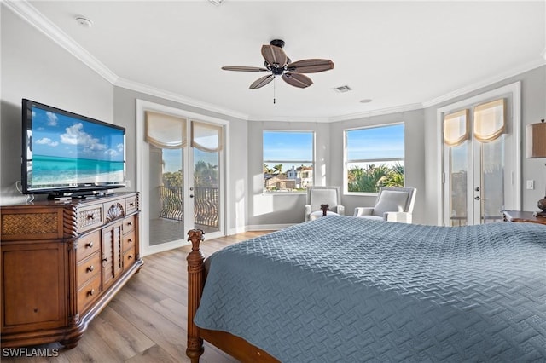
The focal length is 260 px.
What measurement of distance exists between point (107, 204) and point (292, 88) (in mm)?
2918

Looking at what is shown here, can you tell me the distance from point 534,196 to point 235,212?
4551mm

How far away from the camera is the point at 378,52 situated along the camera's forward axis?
2855 mm

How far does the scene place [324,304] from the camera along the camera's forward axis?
3.75ft

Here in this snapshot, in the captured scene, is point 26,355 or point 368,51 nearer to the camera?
point 26,355

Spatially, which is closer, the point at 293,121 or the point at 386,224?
the point at 386,224

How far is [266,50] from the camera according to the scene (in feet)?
7.18

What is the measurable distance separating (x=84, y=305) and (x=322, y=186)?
4.67 meters

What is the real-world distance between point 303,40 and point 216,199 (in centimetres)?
340

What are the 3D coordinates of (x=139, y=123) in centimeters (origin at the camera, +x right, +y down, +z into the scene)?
(-194, -84, 385)

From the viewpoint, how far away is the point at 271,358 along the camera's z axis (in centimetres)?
131

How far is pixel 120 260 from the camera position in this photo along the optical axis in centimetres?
275

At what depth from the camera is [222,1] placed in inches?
79.7

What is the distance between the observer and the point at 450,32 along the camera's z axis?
2.46 meters

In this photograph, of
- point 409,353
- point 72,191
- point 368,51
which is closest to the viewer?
point 409,353

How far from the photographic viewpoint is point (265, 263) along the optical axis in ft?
4.67

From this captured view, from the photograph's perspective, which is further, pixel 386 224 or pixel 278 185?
pixel 278 185

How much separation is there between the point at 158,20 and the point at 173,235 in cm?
322

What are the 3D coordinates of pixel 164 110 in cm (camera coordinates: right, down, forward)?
(-173, -113, 420)

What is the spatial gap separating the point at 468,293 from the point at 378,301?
0.32 metres

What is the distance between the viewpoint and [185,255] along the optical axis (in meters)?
4.02

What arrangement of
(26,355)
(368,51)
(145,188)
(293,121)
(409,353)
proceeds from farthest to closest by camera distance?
(293,121)
(145,188)
(368,51)
(26,355)
(409,353)

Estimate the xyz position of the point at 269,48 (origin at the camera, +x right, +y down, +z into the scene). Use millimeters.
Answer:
(-31, -1085, 2152)
